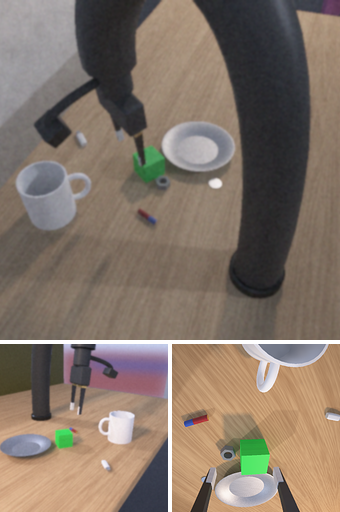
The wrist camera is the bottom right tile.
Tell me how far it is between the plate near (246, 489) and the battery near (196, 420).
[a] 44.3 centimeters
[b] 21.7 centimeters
b
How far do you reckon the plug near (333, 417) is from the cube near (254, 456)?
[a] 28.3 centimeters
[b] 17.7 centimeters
b
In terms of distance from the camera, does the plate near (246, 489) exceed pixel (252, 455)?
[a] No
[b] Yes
b
